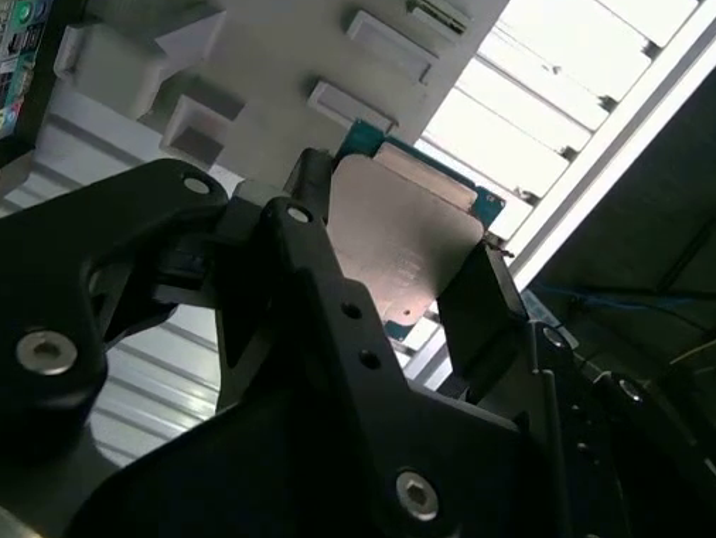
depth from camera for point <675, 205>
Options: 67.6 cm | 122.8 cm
122.8 cm

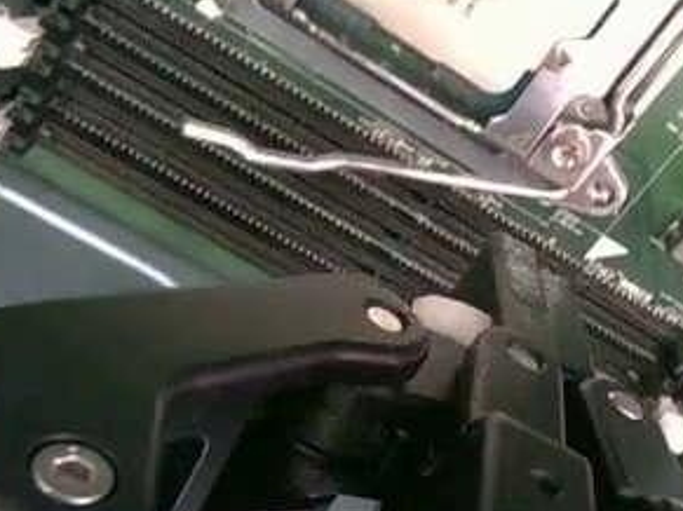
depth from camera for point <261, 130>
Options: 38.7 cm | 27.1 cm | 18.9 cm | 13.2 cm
18.9 cm

